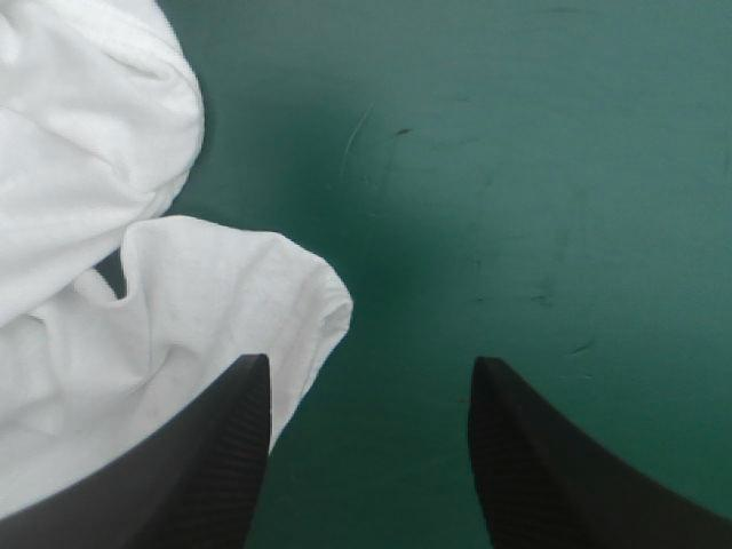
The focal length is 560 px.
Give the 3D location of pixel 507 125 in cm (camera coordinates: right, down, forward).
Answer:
(4.3, -3.7, 16.9)

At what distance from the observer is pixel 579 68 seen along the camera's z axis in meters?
0.17

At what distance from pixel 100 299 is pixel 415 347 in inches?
3.73

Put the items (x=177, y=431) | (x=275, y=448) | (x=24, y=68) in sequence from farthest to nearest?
(x=275, y=448) > (x=24, y=68) > (x=177, y=431)

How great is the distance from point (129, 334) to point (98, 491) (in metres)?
0.10

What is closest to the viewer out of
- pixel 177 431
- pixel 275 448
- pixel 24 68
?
pixel 177 431

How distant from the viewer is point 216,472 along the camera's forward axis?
8.4 centimetres

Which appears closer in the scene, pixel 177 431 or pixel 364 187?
pixel 177 431

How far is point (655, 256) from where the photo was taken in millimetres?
182

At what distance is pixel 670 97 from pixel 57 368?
0.647ft

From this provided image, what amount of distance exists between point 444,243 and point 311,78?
63mm

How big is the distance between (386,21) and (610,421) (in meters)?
0.15

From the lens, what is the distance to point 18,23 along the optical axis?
148mm

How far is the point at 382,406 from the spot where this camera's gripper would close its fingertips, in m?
0.06

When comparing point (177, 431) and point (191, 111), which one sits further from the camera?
point (191, 111)

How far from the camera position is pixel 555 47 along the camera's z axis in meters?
0.17

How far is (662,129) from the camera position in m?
0.17

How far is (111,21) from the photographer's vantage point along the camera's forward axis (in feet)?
0.49

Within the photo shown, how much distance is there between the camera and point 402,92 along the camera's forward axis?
164 millimetres

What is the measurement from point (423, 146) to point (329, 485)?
0.371ft

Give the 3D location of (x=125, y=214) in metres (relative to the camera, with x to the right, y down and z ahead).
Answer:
(-0.067, -0.009, 0.159)

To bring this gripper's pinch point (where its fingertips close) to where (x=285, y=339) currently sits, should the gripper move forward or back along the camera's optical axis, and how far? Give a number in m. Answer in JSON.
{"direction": "forward", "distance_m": 0.047}

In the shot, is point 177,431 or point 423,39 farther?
point 423,39

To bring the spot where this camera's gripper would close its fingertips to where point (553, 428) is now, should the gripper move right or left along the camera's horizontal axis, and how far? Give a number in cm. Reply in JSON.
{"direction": "right", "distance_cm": 2.8}

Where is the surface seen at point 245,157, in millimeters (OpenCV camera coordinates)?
(-34, -26, 163)

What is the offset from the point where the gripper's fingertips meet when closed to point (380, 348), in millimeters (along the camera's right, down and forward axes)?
(4, 0, 57)

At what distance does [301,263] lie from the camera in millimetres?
165
